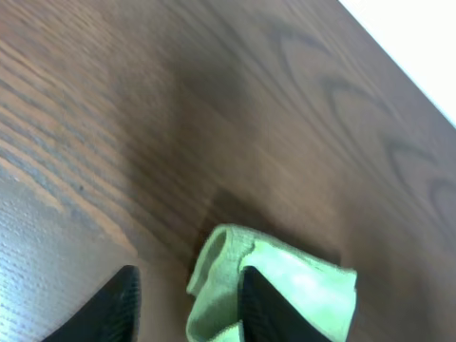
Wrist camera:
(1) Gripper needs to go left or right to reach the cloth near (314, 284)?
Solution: right
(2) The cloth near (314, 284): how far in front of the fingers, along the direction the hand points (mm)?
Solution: 117
